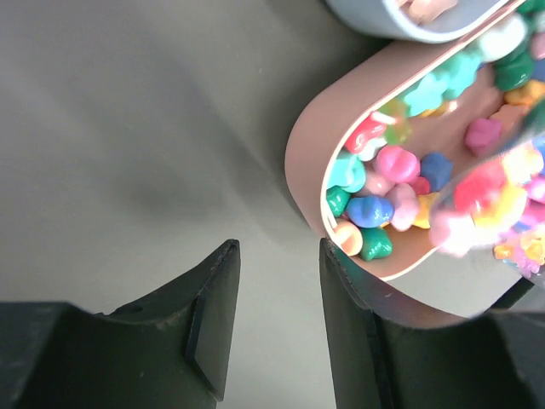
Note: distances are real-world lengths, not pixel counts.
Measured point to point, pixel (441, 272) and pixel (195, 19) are 0.268 m apart.
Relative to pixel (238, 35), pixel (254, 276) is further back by 0.062 m.
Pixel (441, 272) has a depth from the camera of 0.285 m.
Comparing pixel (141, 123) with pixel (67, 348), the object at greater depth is pixel (141, 123).
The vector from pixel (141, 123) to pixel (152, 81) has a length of 0.017 m.
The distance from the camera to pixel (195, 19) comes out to 0.123 m.
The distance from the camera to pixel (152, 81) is 0.127 m.
